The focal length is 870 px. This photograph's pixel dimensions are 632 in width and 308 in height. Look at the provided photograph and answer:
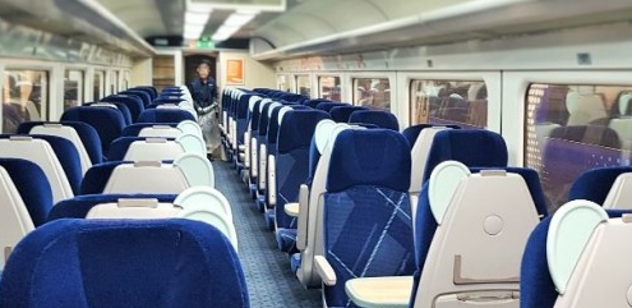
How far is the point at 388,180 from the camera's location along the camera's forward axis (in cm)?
520

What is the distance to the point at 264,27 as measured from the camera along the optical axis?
69.1 ft

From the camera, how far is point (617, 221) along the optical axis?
217 centimetres

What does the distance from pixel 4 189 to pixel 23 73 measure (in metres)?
7.43

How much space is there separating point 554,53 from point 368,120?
9.59 ft

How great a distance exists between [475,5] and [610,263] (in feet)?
13.3

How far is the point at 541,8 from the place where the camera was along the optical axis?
510cm

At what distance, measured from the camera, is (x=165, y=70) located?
30135 mm

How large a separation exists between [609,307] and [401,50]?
8.88 meters

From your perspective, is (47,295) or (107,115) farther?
(107,115)

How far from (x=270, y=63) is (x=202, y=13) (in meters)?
12.5

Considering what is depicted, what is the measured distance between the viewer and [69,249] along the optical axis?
5.95 feet

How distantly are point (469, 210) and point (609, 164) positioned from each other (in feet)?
10.4

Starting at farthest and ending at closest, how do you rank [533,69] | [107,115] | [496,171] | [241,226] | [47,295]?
[241,226], [107,115], [533,69], [496,171], [47,295]

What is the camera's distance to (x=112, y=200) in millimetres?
2737

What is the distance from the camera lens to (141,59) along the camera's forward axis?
2814 cm

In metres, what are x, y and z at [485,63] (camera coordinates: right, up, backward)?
(1.53, 0.82, -7.82)

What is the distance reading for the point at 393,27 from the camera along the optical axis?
858 cm

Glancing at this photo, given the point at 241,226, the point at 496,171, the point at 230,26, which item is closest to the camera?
the point at 496,171

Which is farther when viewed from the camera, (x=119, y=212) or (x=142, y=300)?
(x=119, y=212)

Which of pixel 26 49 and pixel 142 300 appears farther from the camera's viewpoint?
pixel 26 49

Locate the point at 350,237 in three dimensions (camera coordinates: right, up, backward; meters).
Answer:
(0.20, -0.49, -5.08)

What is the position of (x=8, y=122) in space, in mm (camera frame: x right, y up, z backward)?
(-3185, 327, -9168)
